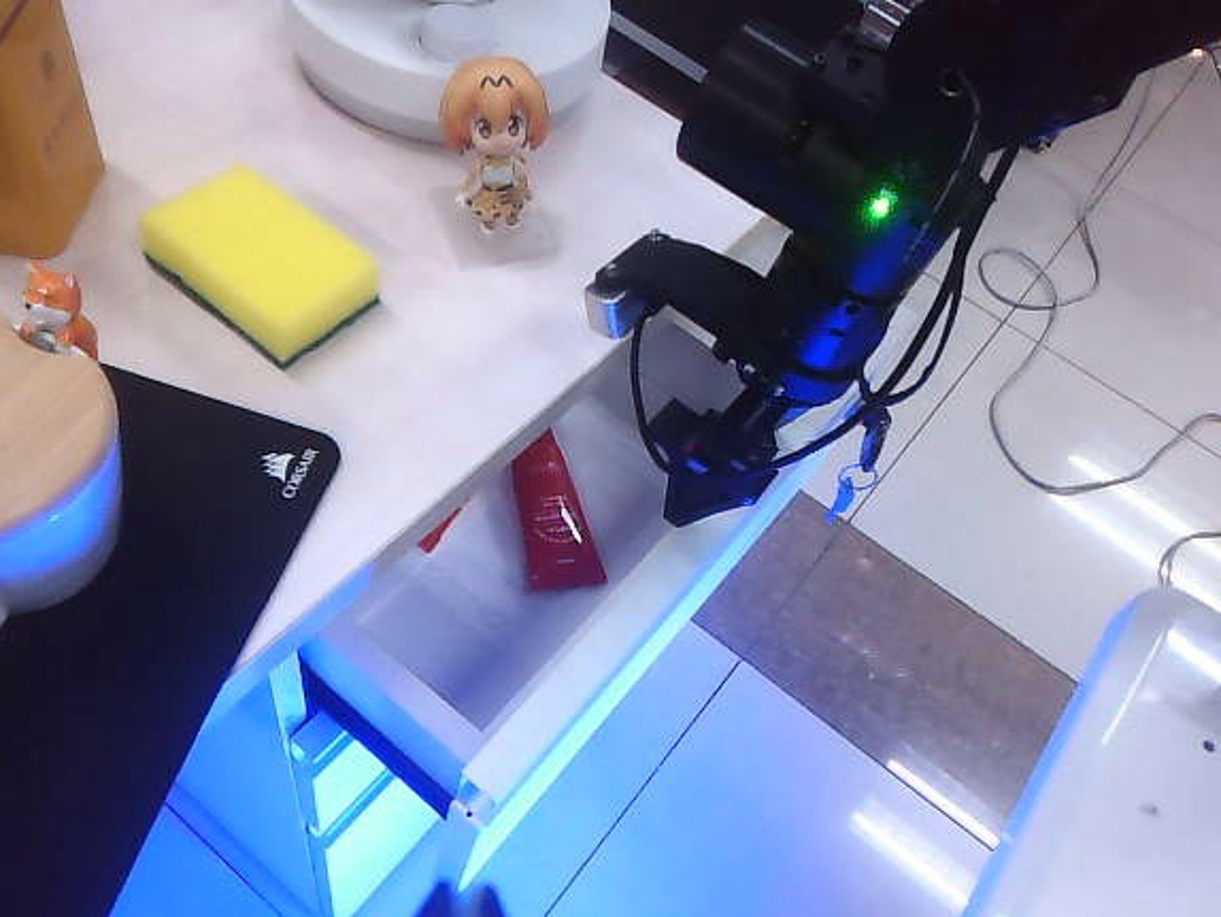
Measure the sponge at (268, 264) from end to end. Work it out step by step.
Real size ≈ 10.3 cm
Edges: (182, 195), (342, 324)
Size in pixels = √((342 − 182)² + (324 − 195)²) = 206 px
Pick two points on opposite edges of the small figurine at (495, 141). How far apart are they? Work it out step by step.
Real size ≈ 4.6 cm
Edges: (463, 150), (547, 129)
Size in pixels = √((547 − 463)² + (150 − 129)²) = 87 px
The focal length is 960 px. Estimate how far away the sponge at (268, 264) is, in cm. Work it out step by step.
Distance = focal length × real size ÷ size in pixels = 960 × 10.3 ÷ 206 = 48.0 cm
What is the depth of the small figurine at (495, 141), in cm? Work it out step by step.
Distance = focal length × real size ÷ size in pixels = 960 × 4.6 ÷ 87 = 50.8 cm
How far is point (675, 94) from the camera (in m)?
1.89
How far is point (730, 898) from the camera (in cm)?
111.4
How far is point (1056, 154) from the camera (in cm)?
208.2
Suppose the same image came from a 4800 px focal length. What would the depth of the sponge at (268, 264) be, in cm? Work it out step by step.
Distance = focal length × real size ÷ size in pixels = 4800 × 10.3 ÷ 206 = 240.0 cm
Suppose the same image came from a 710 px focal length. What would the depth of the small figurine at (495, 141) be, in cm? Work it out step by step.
Distance = focal length × real size ÷ size in pixels = 710 × 4.6 ÷ 87 = 37.5 cm
